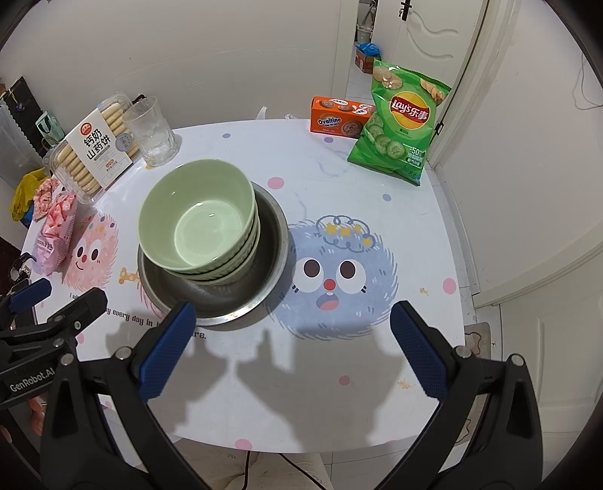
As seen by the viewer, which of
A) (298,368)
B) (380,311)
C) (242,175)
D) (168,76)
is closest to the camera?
(242,175)

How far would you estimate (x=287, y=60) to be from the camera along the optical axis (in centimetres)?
73.5

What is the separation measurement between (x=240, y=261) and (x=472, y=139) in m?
1.298

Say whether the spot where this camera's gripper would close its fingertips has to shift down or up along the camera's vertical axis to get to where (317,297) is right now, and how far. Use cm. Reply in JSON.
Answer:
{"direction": "down", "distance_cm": 3.5}

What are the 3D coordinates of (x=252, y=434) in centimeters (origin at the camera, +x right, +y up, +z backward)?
(-4.6, -23.1, -19.5)

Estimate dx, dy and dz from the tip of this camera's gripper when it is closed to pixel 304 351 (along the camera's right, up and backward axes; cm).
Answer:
(1.4, -9.5, -11.3)

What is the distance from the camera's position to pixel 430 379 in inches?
2.45

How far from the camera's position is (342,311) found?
0.262m

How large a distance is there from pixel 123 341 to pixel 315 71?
1051 mm

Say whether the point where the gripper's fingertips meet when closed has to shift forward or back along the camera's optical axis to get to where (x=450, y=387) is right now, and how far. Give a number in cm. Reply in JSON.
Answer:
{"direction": "back", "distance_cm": 8.1}

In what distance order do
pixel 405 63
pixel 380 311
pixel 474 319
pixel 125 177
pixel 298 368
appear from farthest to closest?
pixel 405 63, pixel 474 319, pixel 125 177, pixel 380 311, pixel 298 368

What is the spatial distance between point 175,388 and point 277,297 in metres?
0.181

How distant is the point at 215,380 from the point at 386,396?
0.206 m

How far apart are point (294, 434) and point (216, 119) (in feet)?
3.903

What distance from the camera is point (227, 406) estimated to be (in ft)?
0.692

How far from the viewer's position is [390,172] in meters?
0.351

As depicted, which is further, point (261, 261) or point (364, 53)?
point (364, 53)

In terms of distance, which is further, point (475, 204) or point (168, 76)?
point (475, 204)

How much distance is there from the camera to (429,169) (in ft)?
4.233

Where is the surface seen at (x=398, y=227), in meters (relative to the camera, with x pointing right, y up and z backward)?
(0.155, 0.014, -0.310)

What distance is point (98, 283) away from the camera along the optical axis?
272mm

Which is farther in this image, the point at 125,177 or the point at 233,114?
the point at 233,114

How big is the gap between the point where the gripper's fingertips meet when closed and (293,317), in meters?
0.143

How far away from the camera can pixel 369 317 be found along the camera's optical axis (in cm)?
25.8

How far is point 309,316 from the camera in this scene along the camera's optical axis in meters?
0.260

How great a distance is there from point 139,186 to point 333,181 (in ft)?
1.130

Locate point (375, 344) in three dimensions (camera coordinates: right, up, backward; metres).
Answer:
(0.101, -0.128, -0.243)
